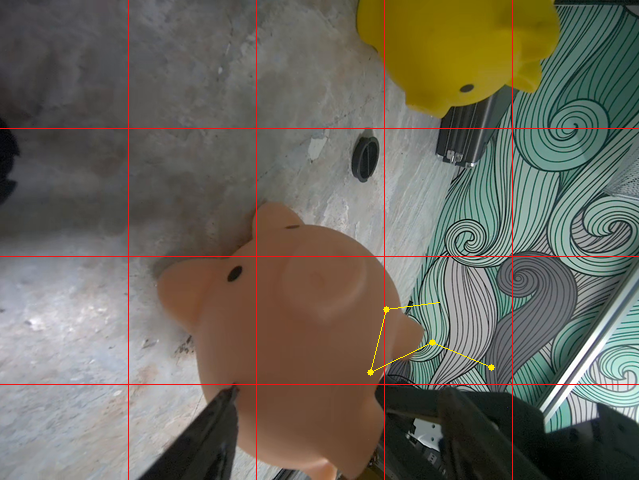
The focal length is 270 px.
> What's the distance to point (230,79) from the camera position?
0.126 m.
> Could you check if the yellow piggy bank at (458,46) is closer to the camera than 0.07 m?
No.
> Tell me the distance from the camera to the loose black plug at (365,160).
0.240 m.
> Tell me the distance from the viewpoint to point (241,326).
0.108 m.
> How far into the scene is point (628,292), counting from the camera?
0.517 m.
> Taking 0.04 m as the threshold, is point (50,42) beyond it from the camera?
Yes.
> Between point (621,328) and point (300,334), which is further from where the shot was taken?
Point (621,328).
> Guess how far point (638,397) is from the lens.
0.544 m.
